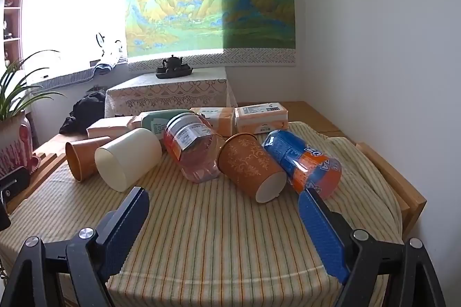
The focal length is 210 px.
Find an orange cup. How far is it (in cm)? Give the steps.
Location: (243, 160)
Endpoints: (225, 141), (278, 194)
Apparent size = sqrt((278 - 225)^2 + (194 - 141)^2) = 75 px
Physical size ≈ 10.3 cm
Depth = focal length * physical size / apparent size = 210 * 10.3 / 75 = 28.8 cm
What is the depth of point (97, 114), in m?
1.318
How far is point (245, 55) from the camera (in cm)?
172.1
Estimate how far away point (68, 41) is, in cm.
195.7
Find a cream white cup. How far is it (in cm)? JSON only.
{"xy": [130, 156], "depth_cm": 28.9}
